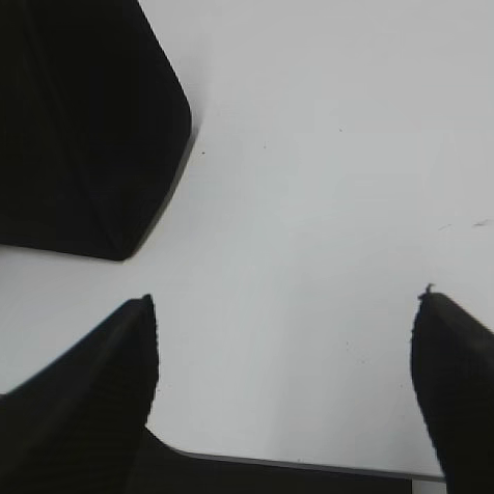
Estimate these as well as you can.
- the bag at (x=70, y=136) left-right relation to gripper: Left
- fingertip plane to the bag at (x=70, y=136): 21.5 centimeters
